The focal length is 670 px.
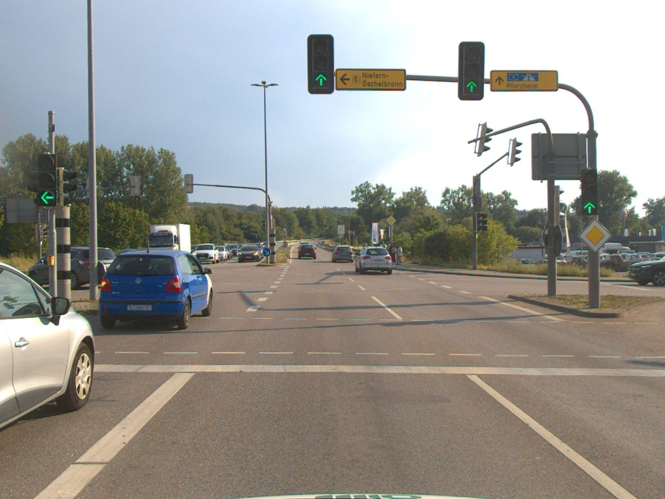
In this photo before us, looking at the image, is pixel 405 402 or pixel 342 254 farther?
pixel 342 254

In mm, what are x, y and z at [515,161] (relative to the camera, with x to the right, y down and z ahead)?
(9129, -4215, 33524)

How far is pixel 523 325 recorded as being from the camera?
45.0 ft

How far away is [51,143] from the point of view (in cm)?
1499

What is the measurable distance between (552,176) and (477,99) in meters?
5.65

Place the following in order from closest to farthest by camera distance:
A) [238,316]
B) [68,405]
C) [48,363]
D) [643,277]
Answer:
[48,363]
[68,405]
[238,316]
[643,277]

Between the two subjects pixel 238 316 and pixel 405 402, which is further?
pixel 238 316

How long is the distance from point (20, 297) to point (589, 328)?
11.0 meters

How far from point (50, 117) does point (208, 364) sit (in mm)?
8809

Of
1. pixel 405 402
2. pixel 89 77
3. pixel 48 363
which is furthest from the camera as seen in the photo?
pixel 89 77

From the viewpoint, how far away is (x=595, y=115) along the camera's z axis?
55.9 ft

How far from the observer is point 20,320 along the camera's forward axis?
517cm

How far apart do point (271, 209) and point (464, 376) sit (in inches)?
1646

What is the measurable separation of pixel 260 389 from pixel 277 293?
1478cm

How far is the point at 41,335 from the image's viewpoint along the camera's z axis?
535 cm

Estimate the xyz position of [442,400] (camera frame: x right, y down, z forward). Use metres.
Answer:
(1.11, 1.46, 6.81)

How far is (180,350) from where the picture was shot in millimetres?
9991

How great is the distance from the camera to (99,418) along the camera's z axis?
20.2 feet

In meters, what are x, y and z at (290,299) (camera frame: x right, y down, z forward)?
(-1.23, 1.39, 19.57)

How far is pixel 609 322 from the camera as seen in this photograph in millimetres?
14334

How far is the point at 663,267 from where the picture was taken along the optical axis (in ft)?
102

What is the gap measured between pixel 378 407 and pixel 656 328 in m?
9.00

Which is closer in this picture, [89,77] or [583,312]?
[583,312]
